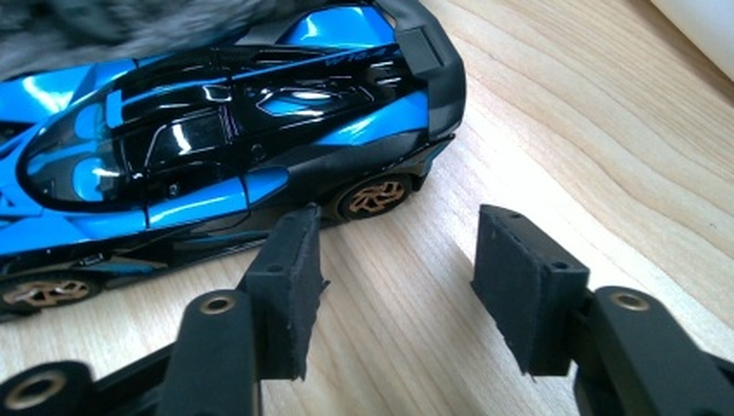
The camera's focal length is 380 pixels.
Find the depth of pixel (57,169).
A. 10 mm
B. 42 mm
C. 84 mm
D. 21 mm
C
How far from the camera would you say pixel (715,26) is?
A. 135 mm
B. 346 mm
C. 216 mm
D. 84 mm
A
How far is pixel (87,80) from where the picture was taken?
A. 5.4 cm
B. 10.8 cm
B
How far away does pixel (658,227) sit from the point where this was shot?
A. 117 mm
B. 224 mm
A
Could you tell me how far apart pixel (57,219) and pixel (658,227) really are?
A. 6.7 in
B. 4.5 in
A
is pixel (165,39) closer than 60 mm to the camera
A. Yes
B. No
B
